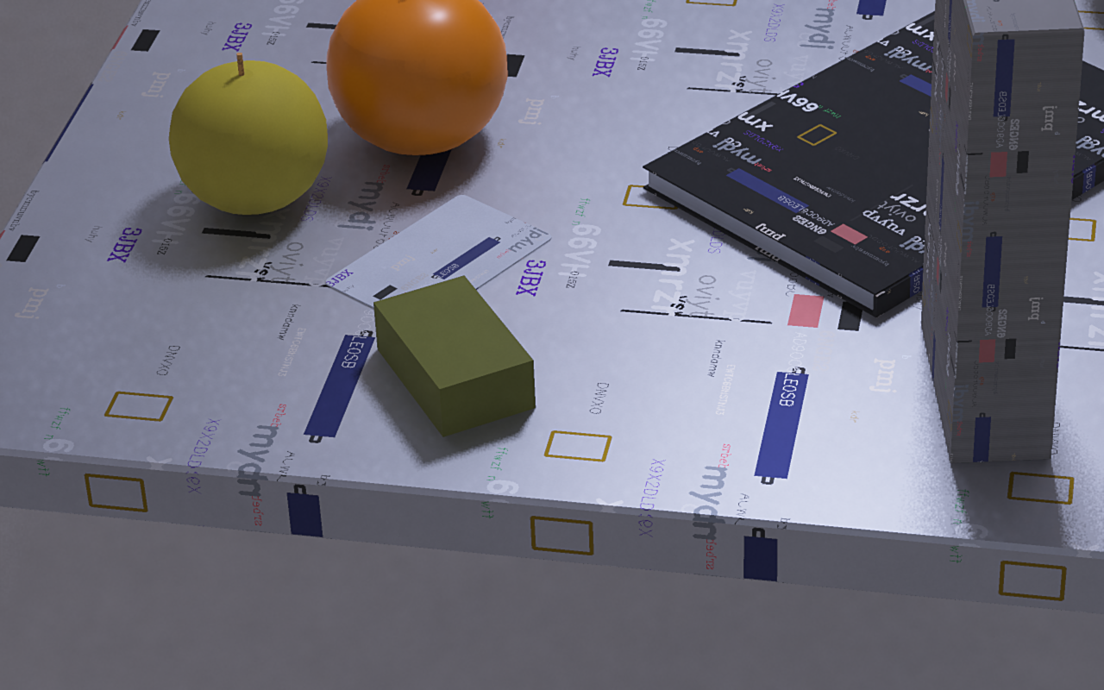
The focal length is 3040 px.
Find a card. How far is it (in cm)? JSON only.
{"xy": [441, 252], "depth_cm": 128.7}
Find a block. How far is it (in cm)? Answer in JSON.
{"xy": [454, 355], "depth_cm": 118.8}
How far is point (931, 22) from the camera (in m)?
1.408
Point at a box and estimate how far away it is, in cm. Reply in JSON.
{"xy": [999, 220], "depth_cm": 109.4}
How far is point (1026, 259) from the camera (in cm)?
110.5
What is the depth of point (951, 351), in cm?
114.1
